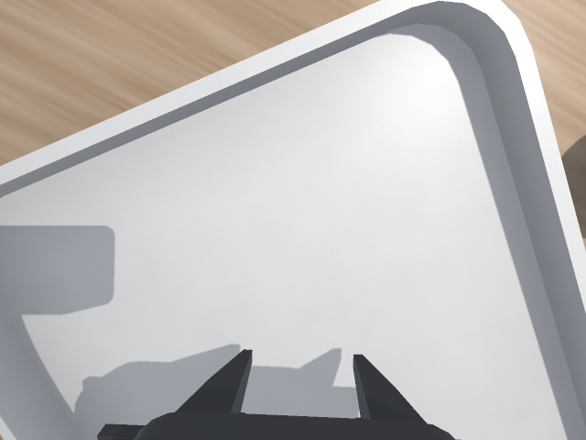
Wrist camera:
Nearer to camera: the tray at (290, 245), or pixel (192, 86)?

pixel (192, 86)

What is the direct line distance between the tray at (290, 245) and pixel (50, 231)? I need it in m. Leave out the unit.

0.112

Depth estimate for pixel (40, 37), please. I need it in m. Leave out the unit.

0.171

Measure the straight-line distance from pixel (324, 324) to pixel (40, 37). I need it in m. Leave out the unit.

0.180

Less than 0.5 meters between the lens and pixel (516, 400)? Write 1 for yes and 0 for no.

1

